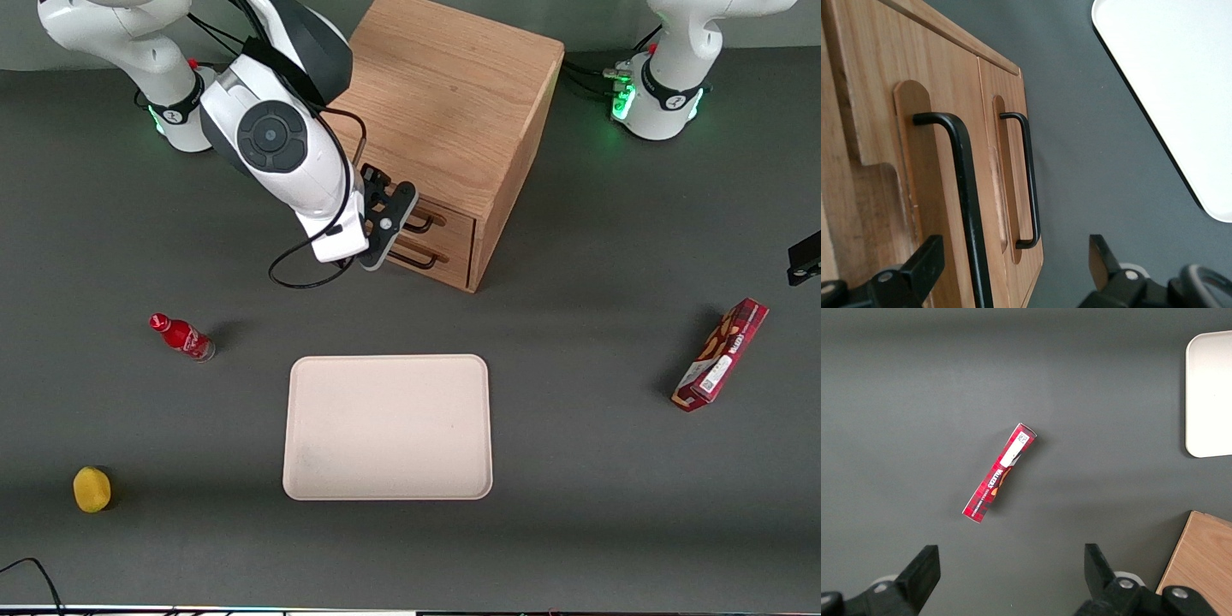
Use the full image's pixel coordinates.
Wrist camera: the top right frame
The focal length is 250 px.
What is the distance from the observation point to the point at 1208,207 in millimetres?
362

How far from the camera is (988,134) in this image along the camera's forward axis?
26.4 centimetres

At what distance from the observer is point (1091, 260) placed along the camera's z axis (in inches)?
5.16

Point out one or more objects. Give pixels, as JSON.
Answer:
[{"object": "long black wire handle", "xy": [963, 192]}]

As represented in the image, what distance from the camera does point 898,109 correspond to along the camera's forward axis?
0.481ft

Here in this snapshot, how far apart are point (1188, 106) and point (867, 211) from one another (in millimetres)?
395

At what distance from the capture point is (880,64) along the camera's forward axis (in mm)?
139

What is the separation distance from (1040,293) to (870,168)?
16.92 inches

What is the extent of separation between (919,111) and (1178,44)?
0.356 meters

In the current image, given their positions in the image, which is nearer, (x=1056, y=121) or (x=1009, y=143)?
(x=1009, y=143)

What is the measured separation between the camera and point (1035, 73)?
1.332 ft

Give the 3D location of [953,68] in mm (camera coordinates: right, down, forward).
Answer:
(-65, -73, 210)

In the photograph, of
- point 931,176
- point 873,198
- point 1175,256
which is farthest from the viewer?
point 1175,256

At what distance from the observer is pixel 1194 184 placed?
14.28 inches

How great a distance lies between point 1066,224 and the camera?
430mm

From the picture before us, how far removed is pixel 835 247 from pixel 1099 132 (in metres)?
0.352

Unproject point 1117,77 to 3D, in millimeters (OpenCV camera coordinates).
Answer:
(133, -117, 373)

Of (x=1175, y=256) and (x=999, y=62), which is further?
(x=1175, y=256)
